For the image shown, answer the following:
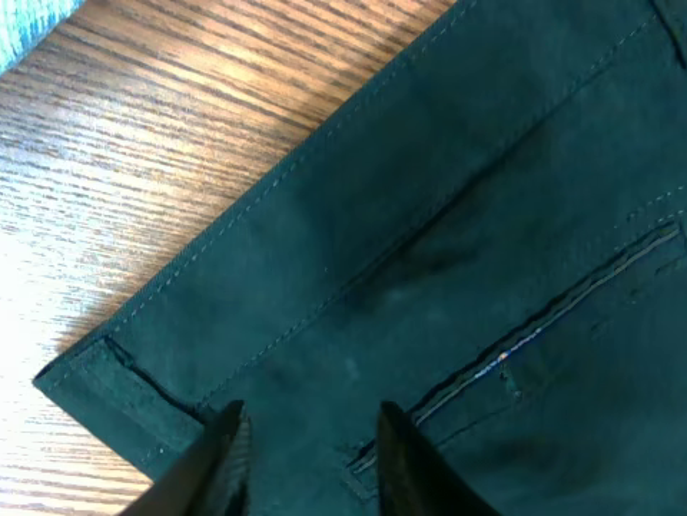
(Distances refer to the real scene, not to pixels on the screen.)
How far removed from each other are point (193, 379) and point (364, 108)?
9.0 centimetres

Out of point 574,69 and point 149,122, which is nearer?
point 149,122

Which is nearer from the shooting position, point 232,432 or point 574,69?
point 232,432

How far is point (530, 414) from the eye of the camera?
173mm

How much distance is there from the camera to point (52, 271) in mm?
113

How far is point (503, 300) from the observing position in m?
0.151

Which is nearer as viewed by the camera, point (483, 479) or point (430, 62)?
point (430, 62)

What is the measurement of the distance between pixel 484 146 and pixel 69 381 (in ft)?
0.434

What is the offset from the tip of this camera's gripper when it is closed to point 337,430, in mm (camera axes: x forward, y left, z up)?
(59, -4, -23)

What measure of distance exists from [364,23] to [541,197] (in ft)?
0.237

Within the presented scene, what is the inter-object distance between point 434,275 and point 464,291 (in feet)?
0.042

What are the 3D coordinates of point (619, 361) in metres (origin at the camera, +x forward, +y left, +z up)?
(0.173, -0.100, -0.038)

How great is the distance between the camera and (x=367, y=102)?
0.116 m

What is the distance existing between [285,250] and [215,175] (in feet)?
0.090

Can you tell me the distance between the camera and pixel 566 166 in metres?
0.138

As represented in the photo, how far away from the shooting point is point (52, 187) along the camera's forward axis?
4.13 inches

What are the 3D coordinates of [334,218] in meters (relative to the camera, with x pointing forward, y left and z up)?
(0.126, 0.003, 0.011)

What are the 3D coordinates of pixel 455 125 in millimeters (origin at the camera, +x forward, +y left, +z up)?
(124, -29, 35)

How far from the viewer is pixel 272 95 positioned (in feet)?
0.359

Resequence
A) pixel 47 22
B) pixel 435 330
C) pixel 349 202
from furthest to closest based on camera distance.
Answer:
1. pixel 435 330
2. pixel 349 202
3. pixel 47 22

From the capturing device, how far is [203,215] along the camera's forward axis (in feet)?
0.384

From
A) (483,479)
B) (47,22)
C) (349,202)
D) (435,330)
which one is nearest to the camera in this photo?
(47,22)

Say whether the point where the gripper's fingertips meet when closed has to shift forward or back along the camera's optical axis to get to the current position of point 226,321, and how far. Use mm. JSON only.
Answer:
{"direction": "forward", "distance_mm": 35}

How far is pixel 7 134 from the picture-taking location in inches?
3.85

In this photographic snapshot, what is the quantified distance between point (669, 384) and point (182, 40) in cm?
20.4

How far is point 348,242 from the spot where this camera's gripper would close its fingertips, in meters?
0.052

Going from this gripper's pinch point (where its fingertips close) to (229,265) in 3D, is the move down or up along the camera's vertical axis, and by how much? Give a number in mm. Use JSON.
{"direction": "up", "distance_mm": 32}
